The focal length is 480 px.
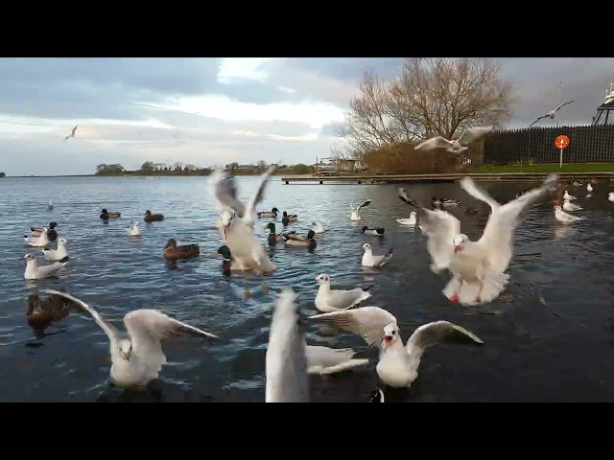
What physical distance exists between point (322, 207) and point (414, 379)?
22603mm

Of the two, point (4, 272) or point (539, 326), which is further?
point (4, 272)

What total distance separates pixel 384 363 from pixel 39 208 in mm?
30659

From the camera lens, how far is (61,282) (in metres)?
10.5

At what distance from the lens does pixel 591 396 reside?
17.1 feet

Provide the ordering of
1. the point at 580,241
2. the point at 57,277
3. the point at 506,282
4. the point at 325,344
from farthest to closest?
the point at 580,241 > the point at 57,277 > the point at 506,282 > the point at 325,344

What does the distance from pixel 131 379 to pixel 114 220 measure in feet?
58.4

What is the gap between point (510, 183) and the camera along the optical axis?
37531mm

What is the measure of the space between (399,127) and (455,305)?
40686 mm

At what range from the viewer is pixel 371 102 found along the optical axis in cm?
4738

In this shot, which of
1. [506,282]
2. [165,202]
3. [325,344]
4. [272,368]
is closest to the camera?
[272,368]

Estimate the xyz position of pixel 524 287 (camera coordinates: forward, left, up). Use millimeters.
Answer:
(9297, -4200, -1103)

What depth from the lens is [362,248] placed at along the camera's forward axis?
1385 centimetres

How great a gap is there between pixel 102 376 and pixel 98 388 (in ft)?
1.05

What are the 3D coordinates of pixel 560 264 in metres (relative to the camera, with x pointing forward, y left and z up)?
(11.16, -5.89, -0.79)

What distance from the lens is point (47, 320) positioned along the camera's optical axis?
7.65m

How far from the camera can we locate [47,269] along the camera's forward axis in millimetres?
10812

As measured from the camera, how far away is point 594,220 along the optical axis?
60.2ft

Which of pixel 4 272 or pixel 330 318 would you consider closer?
pixel 330 318

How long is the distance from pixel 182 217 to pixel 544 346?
63.5 ft

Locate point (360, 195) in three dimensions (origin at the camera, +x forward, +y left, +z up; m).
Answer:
(36.50, -4.04, 2.66)

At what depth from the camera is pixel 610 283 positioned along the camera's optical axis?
9.46 meters
